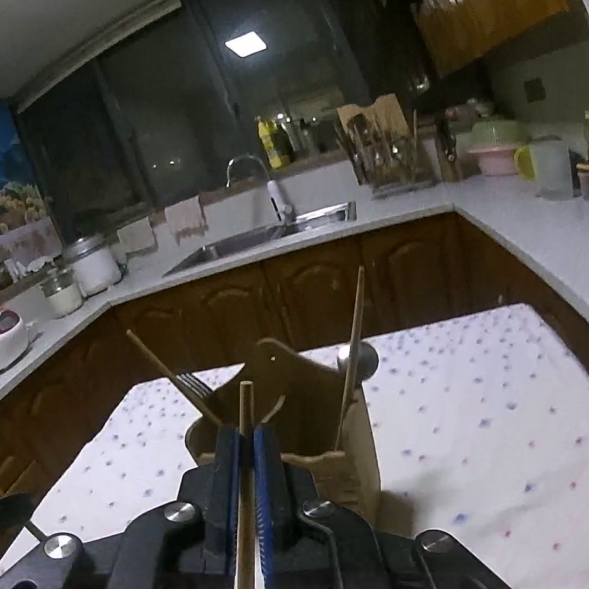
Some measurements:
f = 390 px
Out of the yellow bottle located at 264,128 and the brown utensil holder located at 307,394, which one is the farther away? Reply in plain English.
The yellow bottle is the farther one.
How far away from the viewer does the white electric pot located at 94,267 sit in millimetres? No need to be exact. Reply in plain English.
1836 mm.
